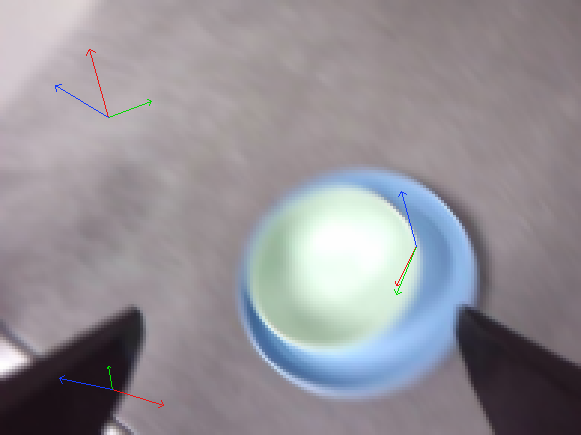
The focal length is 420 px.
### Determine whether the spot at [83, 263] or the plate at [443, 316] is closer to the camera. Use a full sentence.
Out of the spot at [83, 263] and the plate at [443, 316], closest to the camera is the plate at [443, 316].

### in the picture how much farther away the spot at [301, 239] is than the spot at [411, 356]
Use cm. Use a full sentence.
Measured from the camera, the spot at [301, 239] sits behind the spot at [411, 356] by 6.5 cm.

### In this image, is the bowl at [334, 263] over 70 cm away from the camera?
nope

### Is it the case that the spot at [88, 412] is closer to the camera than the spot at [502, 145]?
yep

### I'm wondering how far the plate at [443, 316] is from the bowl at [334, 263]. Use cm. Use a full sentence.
distance from the bowl at [334, 263] to the plate at [443, 316] is roughly 10.2 cm

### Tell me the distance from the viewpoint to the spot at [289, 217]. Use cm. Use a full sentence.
The spot at [289, 217] sits 37.9 cm from the camera.

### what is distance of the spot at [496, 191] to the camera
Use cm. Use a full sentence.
The depth of the spot at [496, 191] is 37.1 cm.

